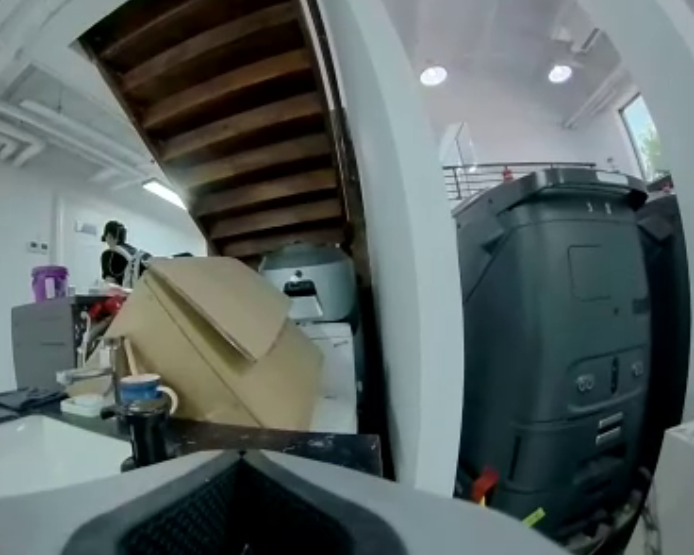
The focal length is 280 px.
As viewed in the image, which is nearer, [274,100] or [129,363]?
[129,363]

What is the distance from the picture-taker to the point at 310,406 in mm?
602

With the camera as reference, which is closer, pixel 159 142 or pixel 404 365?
pixel 404 365

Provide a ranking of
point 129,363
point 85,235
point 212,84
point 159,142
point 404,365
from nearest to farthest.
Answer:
point 129,363 → point 404,365 → point 212,84 → point 159,142 → point 85,235

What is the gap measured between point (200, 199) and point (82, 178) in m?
1.538

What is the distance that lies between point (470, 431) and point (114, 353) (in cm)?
94.1

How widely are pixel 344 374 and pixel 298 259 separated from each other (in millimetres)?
673

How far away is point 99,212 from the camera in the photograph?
2258 mm

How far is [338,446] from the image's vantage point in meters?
0.374

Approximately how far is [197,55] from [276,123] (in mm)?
609

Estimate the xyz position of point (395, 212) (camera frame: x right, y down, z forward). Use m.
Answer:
(0.136, -0.179, 0.825)

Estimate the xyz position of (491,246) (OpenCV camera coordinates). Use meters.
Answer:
(0.379, -0.084, 0.771)

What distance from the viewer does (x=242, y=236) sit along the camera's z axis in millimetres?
2371

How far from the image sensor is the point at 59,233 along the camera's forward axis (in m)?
1.756

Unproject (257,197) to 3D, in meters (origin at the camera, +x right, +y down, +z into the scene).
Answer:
(-0.640, -0.616, 2.047)

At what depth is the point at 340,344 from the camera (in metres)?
1.036

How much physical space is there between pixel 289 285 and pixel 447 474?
1.070 metres

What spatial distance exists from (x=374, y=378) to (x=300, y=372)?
3.801 feet

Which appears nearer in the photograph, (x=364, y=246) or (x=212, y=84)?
(x=212, y=84)

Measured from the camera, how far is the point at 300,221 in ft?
7.366

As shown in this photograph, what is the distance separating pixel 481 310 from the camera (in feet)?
2.665

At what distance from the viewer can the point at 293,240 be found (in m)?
2.408

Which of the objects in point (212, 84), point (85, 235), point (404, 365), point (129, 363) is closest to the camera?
point (129, 363)
